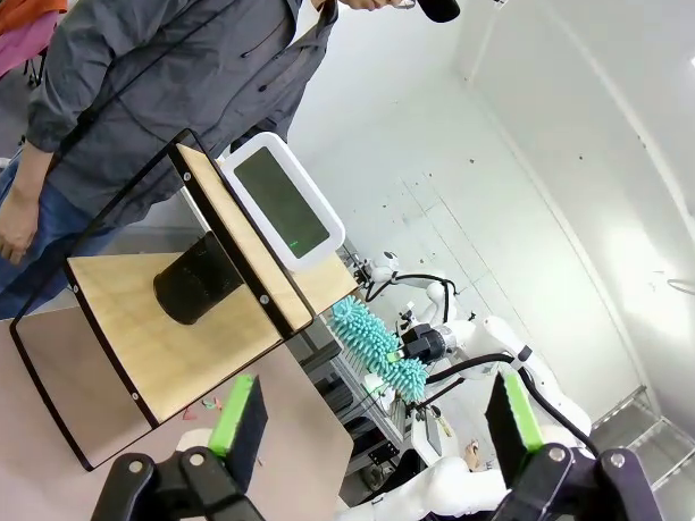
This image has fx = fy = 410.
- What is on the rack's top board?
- A white device with a dark screen
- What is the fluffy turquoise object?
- It looks like a fluffy microfiber duster.
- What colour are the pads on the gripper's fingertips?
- Bright green
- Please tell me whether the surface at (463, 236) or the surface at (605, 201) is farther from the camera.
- the surface at (463, 236)
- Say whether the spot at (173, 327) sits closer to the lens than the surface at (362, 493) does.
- yes
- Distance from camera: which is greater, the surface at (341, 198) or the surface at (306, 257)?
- the surface at (341, 198)
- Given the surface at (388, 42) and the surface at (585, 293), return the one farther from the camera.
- the surface at (585, 293)
